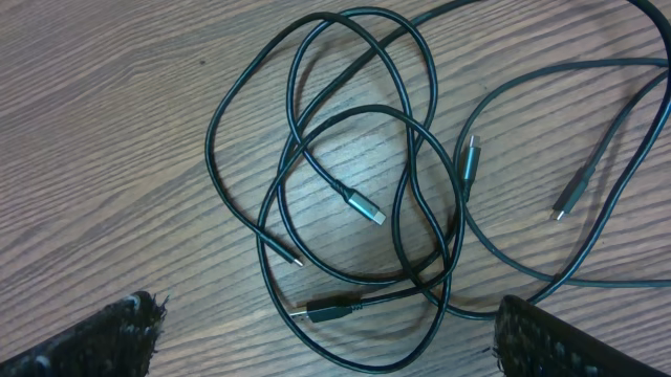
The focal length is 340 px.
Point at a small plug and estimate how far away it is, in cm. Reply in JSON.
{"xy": [577, 186], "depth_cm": 21.6}
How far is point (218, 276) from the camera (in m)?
0.25
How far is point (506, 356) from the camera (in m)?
0.09
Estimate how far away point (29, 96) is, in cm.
27.2
